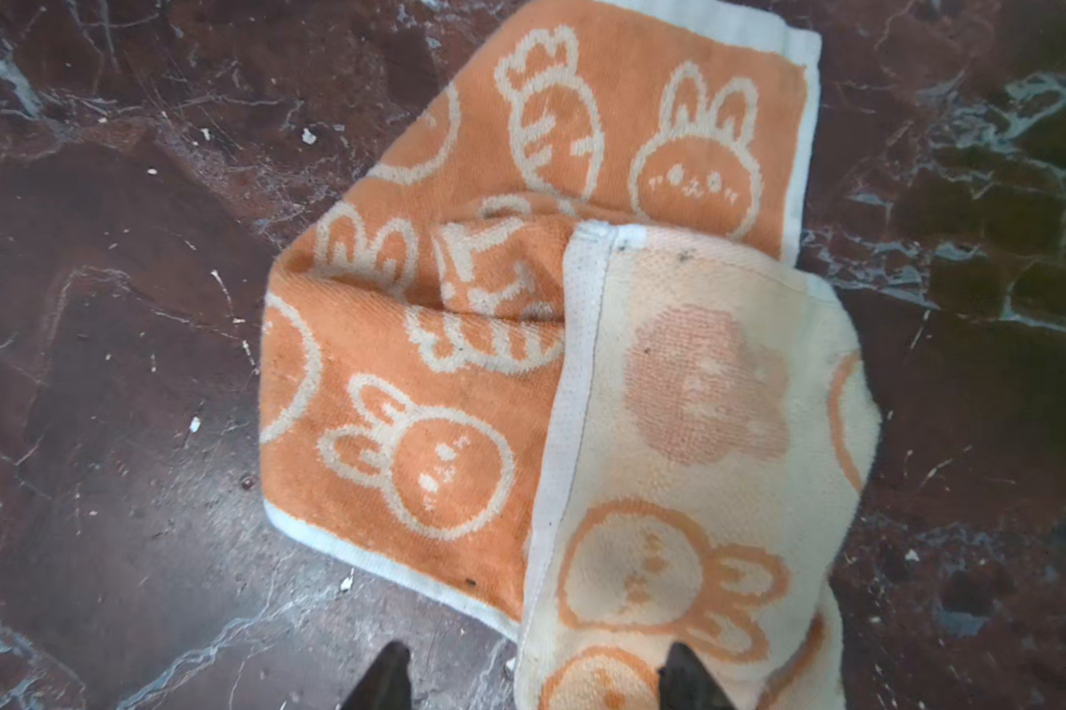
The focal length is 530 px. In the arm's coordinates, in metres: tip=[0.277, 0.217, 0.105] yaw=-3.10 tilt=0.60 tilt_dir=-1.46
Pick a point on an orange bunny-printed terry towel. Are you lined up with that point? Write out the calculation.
Orange bunny-printed terry towel: pixel (597, 171)
Where the gripper would land, going straight down: (536, 567)
Gap right in the image ~ 0.025 m
Gap up in the image ~ 0.132 m
Image right, in the arm's axes = (cos(yaw), sin(yaw)) = (cos(-3.10), sin(-3.10)) = (-0.999, -0.042)
Image up, in the arm's axes = (-sin(yaw), cos(yaw)) = (0.042, -0.999)
Move = gap right * image right + gap up * image up = 0.025 * (-0.999, -0.042) + 0.132 * (0.042, -0.999) = (-0.019, -0.133) m
Goal = tip + move = (0.277, 0.217) + (-0.019, -0.133) = (0.258, 0.084) m
Distance to move = sqrt((-0.019)**2 + (-0.133)**2) = 0.134 m
Lined up (within 0.02 m)? 0.134 >= 0.02, so no
